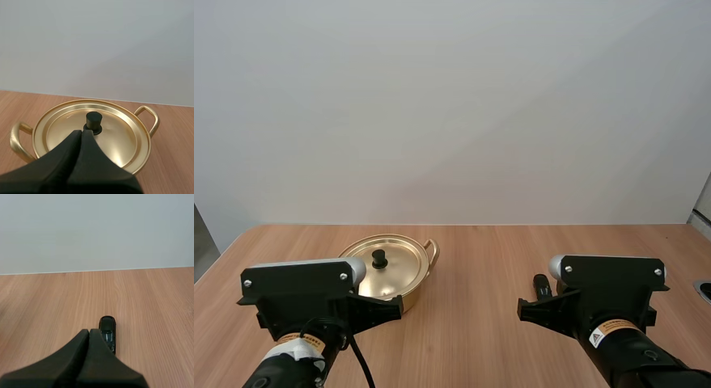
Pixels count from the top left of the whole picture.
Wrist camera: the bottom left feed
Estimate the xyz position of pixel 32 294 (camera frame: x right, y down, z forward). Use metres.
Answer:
(-0.145, 0.007, 0.361)

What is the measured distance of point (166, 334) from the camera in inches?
9.63

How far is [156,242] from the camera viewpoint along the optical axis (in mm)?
365

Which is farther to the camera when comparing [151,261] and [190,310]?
[151,261]

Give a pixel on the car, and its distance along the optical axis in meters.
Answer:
(108,332), 0.232 meters

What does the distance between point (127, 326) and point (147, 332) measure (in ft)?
0.114

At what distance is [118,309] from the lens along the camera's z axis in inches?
11.78

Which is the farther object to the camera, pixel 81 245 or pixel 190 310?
pixel 81 245

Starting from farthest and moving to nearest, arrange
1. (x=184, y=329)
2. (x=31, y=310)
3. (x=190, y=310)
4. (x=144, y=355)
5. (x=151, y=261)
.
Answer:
(x=151, y=261) > (x=31, y=310) > (x=190, y=310) > (x=184, y=329) > (x=144, y=355)

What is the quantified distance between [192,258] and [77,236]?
29.2 cm

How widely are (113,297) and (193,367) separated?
183mm

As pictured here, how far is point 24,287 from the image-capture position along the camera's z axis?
0.382 m

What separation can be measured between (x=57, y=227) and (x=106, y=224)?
0.110m

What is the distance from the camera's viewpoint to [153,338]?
242mm

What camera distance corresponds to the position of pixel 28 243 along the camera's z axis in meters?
0.381

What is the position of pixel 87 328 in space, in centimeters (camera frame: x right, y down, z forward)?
(-1.7, 6.4, 27.0)

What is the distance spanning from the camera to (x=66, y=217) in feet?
1.118

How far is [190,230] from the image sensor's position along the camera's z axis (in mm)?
343
